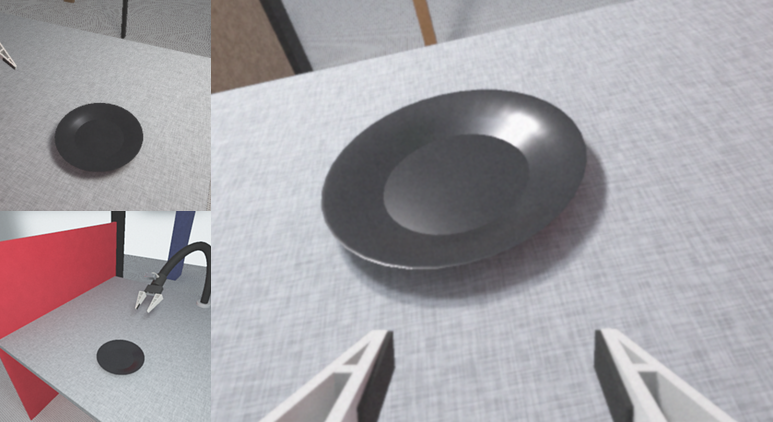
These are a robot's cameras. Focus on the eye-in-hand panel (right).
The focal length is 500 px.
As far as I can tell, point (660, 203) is 374 millimetres from the camera.
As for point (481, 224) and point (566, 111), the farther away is point (566, 111).
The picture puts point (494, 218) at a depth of 385 millimetres.
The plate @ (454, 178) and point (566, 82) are 173 millimetres apart.
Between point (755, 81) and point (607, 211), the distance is 212 millimetres.
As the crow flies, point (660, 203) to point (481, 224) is 134 millimetres.
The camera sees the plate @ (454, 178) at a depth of 425 millimetres.
